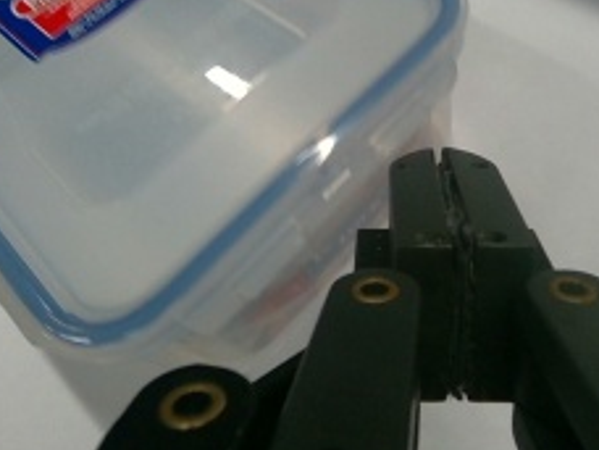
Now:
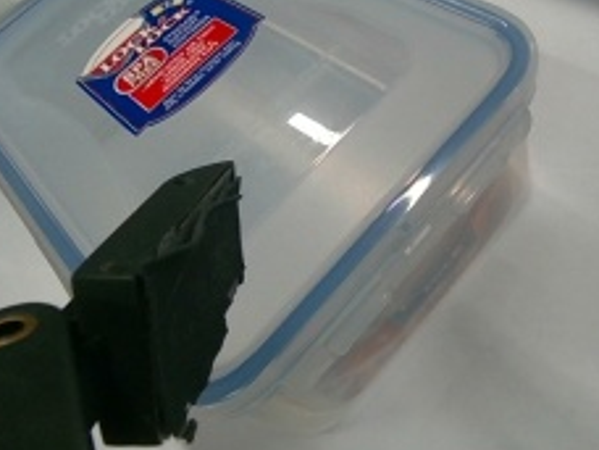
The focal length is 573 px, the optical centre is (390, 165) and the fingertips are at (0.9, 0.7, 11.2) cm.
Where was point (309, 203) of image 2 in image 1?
[221, 146]
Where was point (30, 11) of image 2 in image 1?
out of view
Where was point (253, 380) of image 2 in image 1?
[154, 320]
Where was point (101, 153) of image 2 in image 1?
out of view
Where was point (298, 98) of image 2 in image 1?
[212, 39]
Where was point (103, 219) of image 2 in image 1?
out of view
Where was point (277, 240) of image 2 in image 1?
[186, 181]
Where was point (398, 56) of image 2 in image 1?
[323, 2]
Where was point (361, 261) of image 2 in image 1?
[276, 203]
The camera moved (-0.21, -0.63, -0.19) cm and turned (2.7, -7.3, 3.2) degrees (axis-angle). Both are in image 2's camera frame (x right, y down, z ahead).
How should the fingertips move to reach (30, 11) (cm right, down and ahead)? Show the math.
Same point in image 1: out of view, so can't triangulate
Estimated depth: about 20.9 cm
Right of the camera: about -13.3 cm
Down from the camera: about -5.6 cm
Offset = (right, down, depth) - fingertips = (-13.3, -5.6, 20.9) - (0.9, 0.7, 11.2) = (-14.2, -6.3, 9.7) cm
Is that point where the fingertips would close? no
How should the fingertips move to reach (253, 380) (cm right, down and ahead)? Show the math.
Same point in image 1: (154, 320)
Lens distortion: small
Corrected for the turn = (154, 320) rotated by (-2.7, 7.3, -3.2) degrees = (242, 353)
Parallax in y = 353 - 380 = -27 px
Pixels from centre = 353 - 165 = 188 px
Depth = (focal length * move down - pixels from centre * move ahead) / parallax = (573 * (-0.63) - 188 * (-0.19)) / (-27) = (-360.99 - (-35.72)) / (-27) = -325.27 / (-27) = 12.0 cm
Right of the camera = (x - centre x) * depth / focal length = (253 - 390) * 12.0 / 573 = -2.9 cm
Down from the camera = (y - centre y) * depth / focal length = (380 - 165) * 12.0 / 573 = 4.5 cm
Offset = (right, down, depth) - fingertips = (-2.9, 4.5, 12.0) - (0.9, 0.7, 11.2) = (-3.8, 3.8, 0.8) cm
Is that point where the fingertips would close? no
